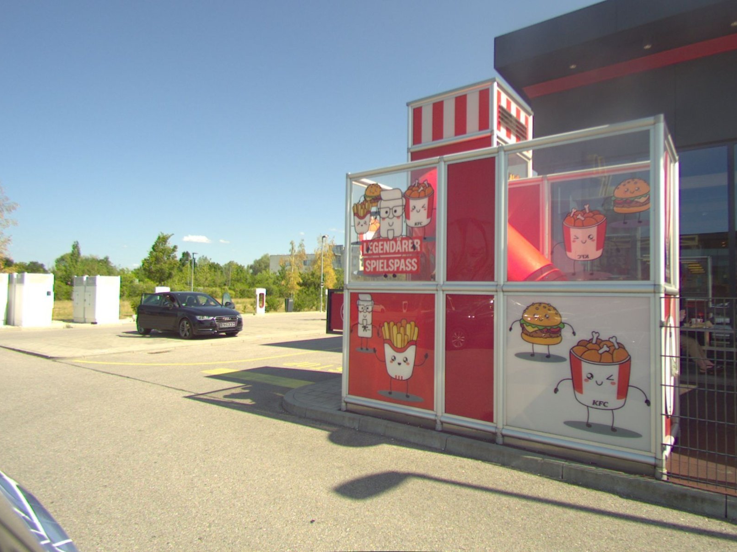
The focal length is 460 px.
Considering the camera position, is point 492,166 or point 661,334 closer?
point 661,334

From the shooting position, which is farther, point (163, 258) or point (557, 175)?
point (163, 258)

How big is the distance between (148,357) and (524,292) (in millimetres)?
9154

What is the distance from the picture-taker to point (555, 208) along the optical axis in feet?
15.7

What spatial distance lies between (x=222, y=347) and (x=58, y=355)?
11.2 ft

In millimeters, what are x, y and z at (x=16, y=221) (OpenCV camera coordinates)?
(-26717, -4022, 36269)

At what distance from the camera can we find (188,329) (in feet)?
46.0

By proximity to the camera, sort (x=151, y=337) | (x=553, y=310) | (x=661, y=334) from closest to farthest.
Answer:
(x=661, y=334) < (x=553, y=310) < (x=151, y=337)

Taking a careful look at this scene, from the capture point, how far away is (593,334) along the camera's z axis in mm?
3486

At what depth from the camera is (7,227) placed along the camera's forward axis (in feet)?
117

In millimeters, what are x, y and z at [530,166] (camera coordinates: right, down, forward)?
(1421, -931, 3961)

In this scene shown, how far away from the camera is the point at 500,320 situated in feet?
12.7

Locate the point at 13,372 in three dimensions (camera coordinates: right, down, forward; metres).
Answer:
(-6.25, 1.66, 8.43)

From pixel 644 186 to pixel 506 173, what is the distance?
60.0 inches

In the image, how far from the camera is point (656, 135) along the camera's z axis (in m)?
3.41

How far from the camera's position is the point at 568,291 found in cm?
356

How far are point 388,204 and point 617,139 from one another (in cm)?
215

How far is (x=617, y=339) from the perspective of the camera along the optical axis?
10.8ft

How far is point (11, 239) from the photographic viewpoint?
1383 inches

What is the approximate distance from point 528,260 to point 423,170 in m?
1.64

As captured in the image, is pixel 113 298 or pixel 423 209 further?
pixel 113 298

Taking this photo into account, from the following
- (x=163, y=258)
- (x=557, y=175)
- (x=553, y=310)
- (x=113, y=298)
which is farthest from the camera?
(x=163, y=258)

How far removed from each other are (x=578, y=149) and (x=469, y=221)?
108 centimetres
